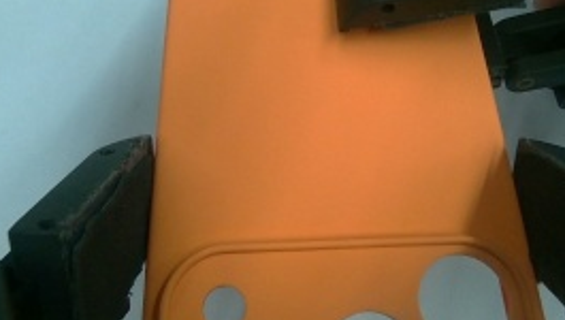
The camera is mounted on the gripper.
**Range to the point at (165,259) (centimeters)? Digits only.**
7.5

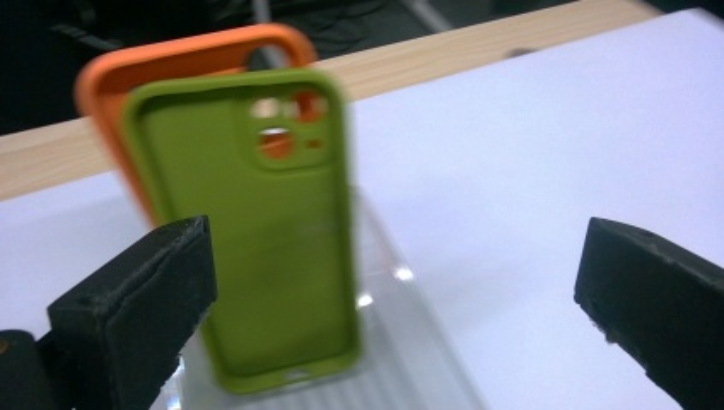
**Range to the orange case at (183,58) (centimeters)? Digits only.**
11.5

